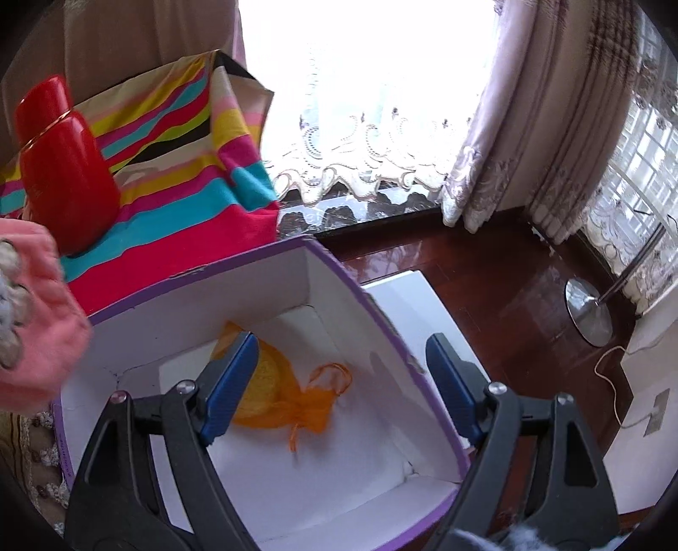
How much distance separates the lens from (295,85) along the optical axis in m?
0.62

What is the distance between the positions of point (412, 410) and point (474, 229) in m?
1.09

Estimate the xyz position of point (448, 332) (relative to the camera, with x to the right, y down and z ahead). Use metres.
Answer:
(0.134, 0.086, 0.307)

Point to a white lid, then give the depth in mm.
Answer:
(415,304), 331 mm

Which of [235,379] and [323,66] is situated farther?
[323,66]

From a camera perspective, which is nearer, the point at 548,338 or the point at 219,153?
the point at 219,153

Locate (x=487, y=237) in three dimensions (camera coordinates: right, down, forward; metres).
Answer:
(0.781, -0.153, 1.257)

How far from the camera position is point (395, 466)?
20.1cm

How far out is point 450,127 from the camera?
93.1 cm

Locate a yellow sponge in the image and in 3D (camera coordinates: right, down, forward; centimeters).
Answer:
(288,394), at (-5.1, 12.2, 22.3)

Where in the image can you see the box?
[204,275]

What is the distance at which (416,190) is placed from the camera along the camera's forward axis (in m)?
1.21

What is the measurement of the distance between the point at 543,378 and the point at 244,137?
1.28 metres

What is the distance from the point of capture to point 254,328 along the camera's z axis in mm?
280

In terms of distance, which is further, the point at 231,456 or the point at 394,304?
the point at 394,304

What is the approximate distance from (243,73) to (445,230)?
1.17 m

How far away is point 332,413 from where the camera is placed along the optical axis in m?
0.23

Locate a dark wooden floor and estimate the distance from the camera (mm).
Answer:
[487,288], 1057 mm

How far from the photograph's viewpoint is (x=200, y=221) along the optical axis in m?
0.25

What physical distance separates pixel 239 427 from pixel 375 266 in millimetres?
903

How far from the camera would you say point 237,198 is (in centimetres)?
28.3
